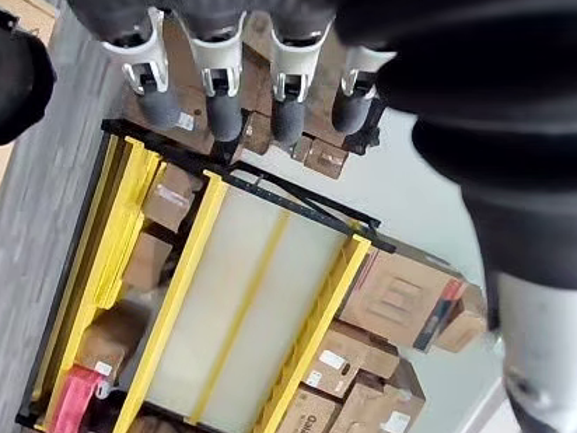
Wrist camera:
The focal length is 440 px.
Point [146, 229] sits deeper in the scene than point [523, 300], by 2.0 meters.
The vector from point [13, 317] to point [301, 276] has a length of 1.4 meters.
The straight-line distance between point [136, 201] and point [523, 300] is 2.1 meters.
